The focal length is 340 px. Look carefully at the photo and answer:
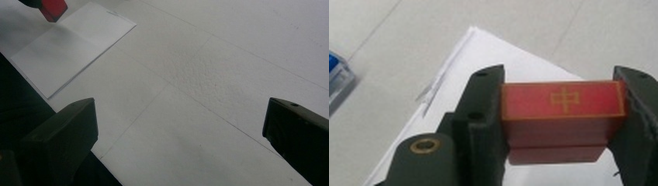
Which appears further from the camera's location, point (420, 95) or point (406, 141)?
point (420, 95)

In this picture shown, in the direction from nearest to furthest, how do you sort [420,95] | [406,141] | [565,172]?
1. [406,141]
2. [565,172]
3. [420,95]

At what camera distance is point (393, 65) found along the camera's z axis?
0.613 ft

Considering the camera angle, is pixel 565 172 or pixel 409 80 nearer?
pixel 565 172

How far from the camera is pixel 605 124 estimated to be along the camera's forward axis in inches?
3.79

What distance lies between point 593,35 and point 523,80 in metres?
0.052

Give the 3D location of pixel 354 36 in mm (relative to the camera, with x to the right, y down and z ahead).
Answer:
(-73, -29, 195)

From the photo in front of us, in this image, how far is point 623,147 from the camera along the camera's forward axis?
0.312ft

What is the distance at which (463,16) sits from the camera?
20.1 centimetres

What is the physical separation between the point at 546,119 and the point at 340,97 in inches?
4.87

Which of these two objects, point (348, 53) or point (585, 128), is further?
point (348, 53)

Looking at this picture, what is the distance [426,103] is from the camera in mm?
176

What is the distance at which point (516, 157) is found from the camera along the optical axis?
115mm

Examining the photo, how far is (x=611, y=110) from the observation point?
94 millimetres

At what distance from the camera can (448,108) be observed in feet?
0.571

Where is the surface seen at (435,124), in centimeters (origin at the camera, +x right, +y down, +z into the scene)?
(-2.8, 1.6, 17.0)

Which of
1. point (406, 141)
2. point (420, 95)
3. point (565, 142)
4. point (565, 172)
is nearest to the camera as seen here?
point (406, 141)

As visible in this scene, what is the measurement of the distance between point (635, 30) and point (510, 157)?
0.420 feet

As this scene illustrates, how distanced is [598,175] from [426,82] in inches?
3.90

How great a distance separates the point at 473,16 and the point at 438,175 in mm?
146

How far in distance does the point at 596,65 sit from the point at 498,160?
117 mm

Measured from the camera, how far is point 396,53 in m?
0.190

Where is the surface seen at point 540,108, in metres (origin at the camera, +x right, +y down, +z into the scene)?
(0.013, 0.004, 0.095)
